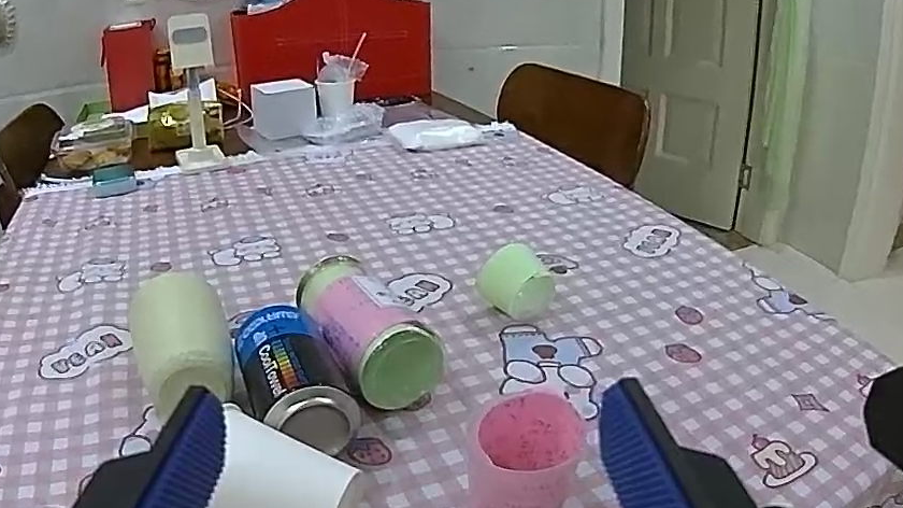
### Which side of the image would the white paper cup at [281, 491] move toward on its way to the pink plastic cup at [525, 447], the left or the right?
right

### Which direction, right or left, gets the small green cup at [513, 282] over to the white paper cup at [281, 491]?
left

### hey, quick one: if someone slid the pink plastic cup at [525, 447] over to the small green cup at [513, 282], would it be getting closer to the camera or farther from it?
farther

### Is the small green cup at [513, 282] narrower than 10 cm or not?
yes

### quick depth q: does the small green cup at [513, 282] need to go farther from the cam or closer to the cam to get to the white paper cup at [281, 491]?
closer

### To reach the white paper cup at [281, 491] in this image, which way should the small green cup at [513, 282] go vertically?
down

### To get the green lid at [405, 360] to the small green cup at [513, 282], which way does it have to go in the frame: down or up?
up

